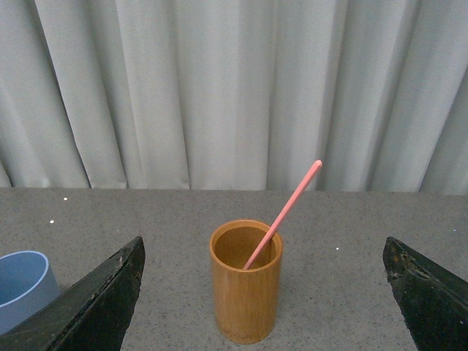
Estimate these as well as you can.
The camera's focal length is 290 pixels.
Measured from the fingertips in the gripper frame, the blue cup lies 220 millimetres to the left, 182 millimetres down and 113 millimetres forward.
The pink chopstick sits 212 millimetres from the gripper's fingertips.
